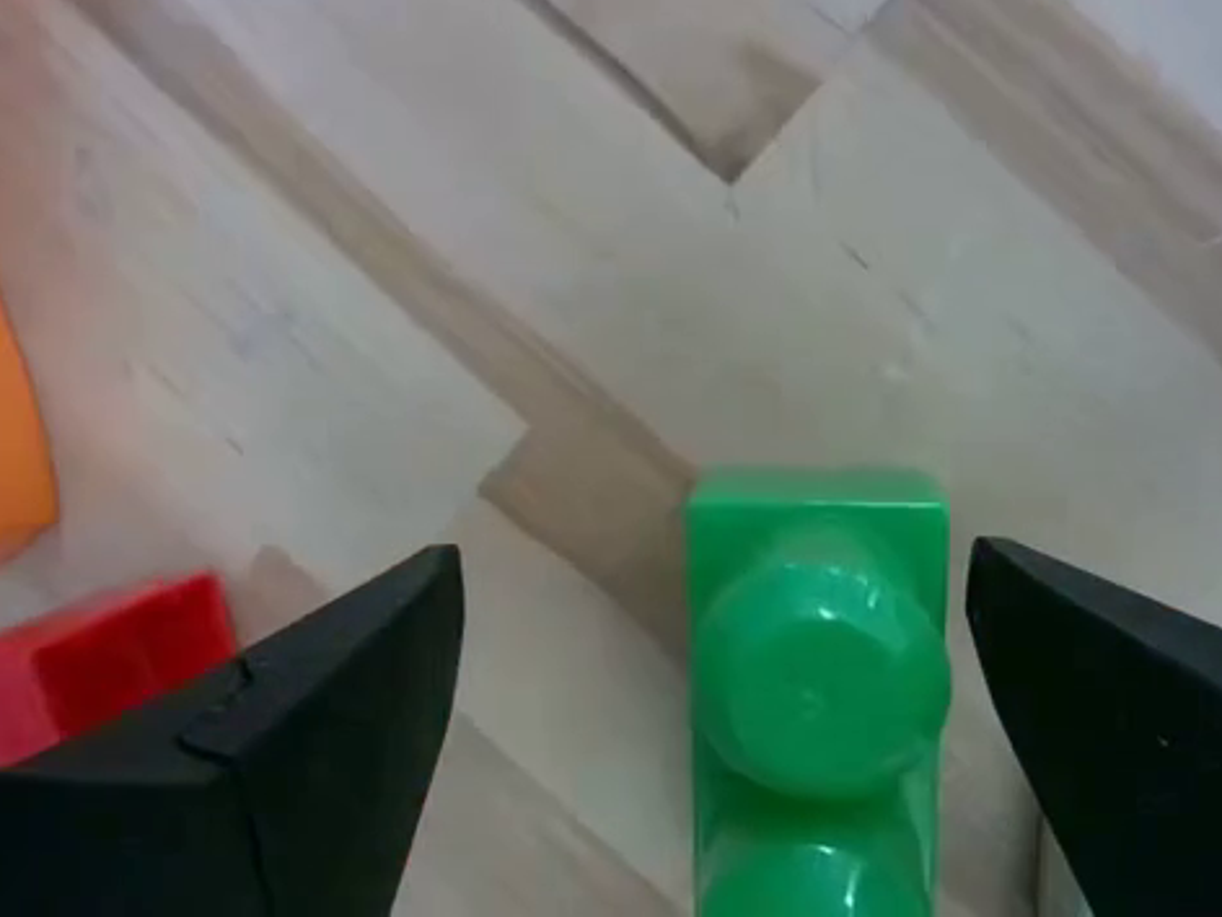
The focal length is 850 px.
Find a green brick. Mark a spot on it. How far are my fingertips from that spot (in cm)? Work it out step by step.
Where the fingertips would meet: pixel (740, 593), depth ≈ 10.9 cm
Green brick: pixel (816, 661), depth ≈ 8.6 cm
Forward = object depth - fingertip depth = 8.6 - 10.9 = -2.3 cm
Right of the fingertips ≈ 0.6 cm
Down from the fingertips ≈ 0.3 cm
Straight-line distance = √(forward² + right² + down²) = √((-2.3)² + 0.6² + 0.3²) = 2.4 cm
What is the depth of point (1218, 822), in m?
0.070
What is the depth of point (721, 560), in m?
0.101
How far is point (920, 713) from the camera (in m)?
0.087
